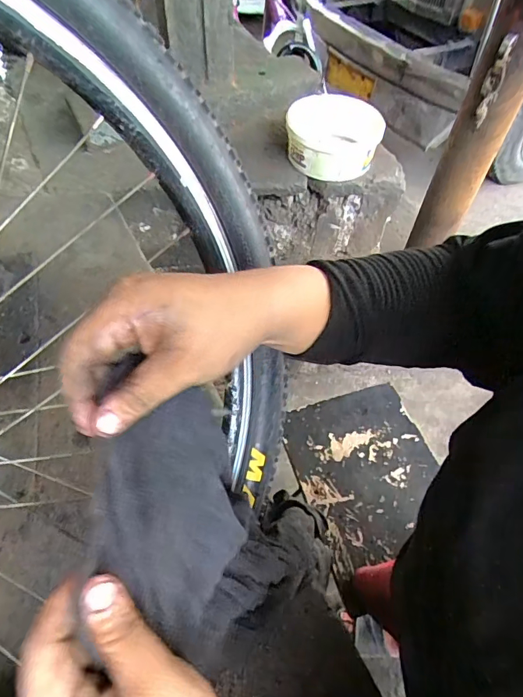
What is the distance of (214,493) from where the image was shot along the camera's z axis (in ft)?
0.811

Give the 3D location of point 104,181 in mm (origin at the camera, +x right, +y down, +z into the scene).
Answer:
(-309, -330, 859)

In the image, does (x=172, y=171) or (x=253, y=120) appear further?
(x=253, y=120)

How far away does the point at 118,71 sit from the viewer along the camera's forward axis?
30.0cm

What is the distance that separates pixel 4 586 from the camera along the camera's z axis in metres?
0.471

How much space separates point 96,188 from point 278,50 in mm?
784

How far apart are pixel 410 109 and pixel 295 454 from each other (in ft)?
5.480

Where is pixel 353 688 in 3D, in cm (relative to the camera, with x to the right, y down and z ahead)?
(9.0, 33.2, 42.5)

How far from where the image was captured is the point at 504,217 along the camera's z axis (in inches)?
79.05

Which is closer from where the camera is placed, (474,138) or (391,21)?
(474,138)

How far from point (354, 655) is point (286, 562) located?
177mm

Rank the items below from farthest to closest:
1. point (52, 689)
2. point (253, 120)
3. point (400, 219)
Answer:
point (400, 219) > point (253, 120) > point (52, 689)

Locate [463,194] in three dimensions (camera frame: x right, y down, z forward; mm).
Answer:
(561, -430, 1211)

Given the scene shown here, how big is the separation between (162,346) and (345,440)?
2.376 feet

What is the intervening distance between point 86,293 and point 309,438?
1.634ft

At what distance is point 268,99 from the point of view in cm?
102.3

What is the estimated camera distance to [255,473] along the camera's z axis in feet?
1.451

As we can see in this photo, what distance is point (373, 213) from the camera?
97.0 centimetres

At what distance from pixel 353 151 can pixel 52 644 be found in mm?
907

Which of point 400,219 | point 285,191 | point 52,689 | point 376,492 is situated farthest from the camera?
point 400,219

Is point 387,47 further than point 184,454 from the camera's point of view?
Yes

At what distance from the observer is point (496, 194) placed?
2.065m

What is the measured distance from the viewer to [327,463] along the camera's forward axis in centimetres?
84.7
